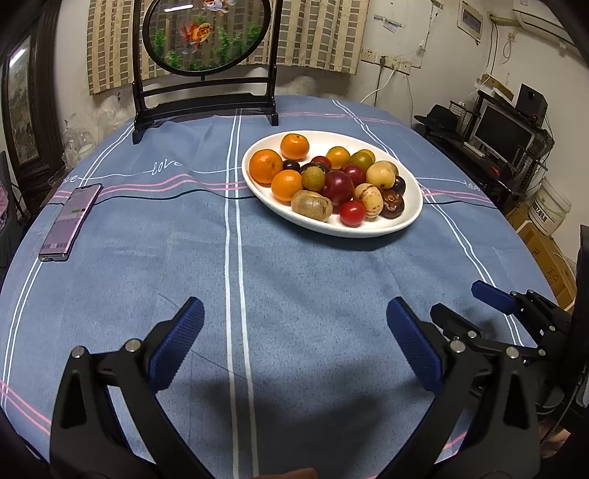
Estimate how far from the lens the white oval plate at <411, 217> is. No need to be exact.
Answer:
Approximately 24 centimetres.
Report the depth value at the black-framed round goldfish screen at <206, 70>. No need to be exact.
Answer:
That's 40 centimetres.
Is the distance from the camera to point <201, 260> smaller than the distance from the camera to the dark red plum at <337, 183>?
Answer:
yep
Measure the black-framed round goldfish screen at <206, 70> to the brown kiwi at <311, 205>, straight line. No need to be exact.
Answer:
It comes to 46 centimetres.
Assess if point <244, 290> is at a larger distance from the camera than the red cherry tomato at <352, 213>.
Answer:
nope
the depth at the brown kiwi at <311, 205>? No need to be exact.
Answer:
About 22 centimetres from the camera.
